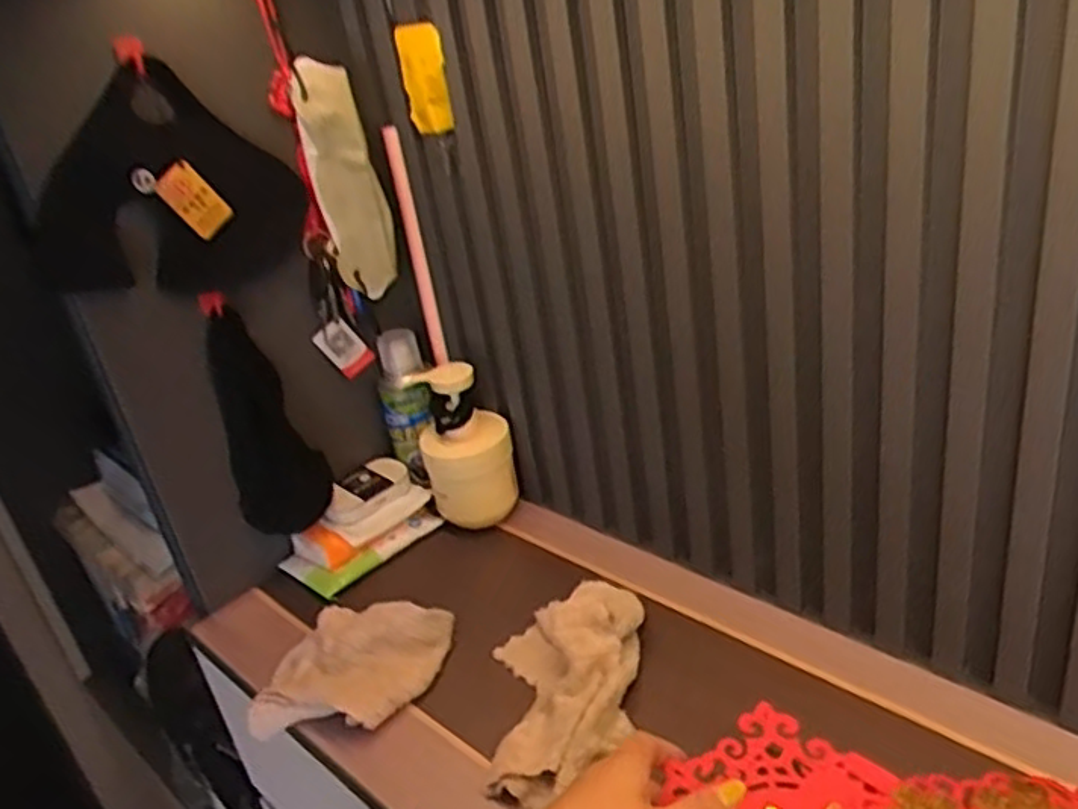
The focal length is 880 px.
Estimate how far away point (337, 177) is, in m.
0.678
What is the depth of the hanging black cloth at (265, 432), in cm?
72.3
